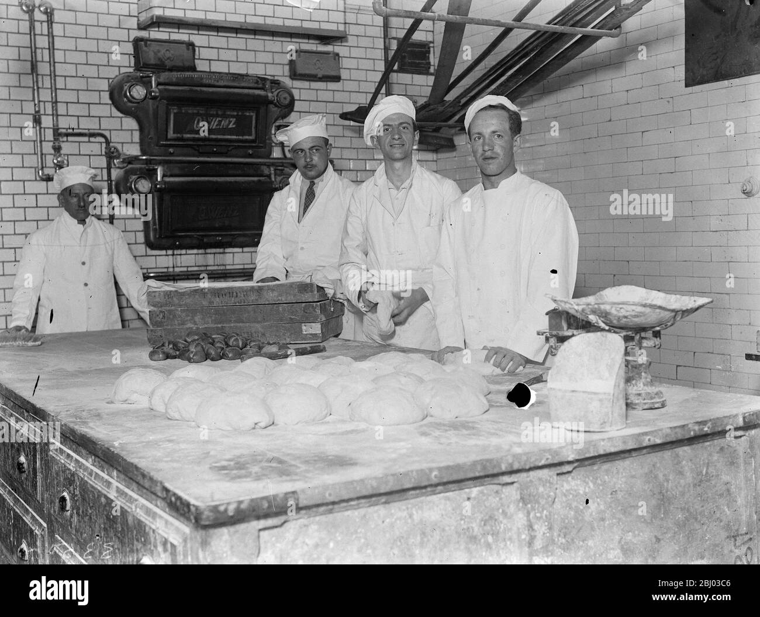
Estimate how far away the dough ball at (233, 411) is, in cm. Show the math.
Edges: (195, 414), (273, 414)
Actual span ~ 20.6 cm
Apparent span = 273 - 195 = 78 px
Focal length ~ 820 px
Distance = focal length * actual span / apparent span = 820 * 20.6 / 78 = 216.6 cm
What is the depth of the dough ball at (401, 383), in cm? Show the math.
Edges: (375, 377), (420, 385)
Actual span ~ 13.5 cm
Apparent span = sqrt((420 - 375)**2 + (385 - 377)**2) = 46 px
Distance = focal length * actual span / apparent span = 820 * 13.5 / 46 = 240.7 cm
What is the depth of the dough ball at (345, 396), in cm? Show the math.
Edges: (318, 386), (373, 386)
Actual span ~ 15.7 cm
Apparent span = 373 - 318 = 55 px
Distance = focal length * actual span / apparent span = 820 * 15.7 / 55 = 234.1 cm
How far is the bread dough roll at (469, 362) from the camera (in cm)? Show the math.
Edges: (445, 356), (501, 372)
Actual span ~ 21.2 cm
Apparent span = sqrt((501 - 445)**2 + (372 - 356)**2) = 58 px
Distance = focal length * actual span / apparent span = 820 * 21.2 / 58 = 299.7 cm
